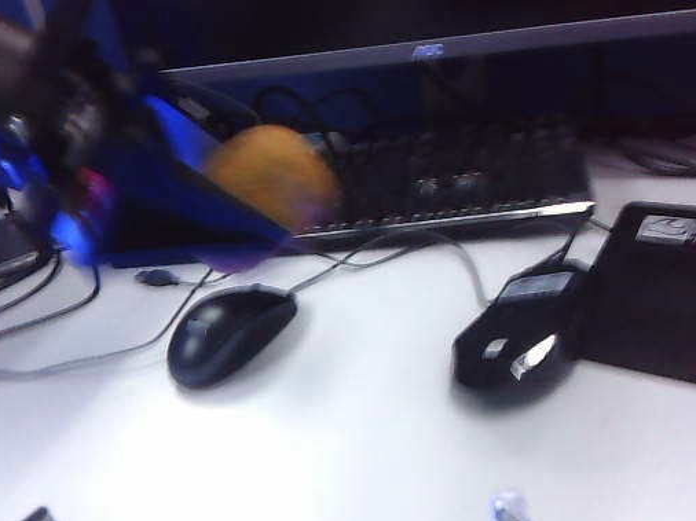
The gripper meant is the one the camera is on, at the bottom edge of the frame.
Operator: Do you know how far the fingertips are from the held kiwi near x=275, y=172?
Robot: 19.9 cm from the fingertips.
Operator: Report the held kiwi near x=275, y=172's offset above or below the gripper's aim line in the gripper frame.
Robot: Move 2.5 cm down.
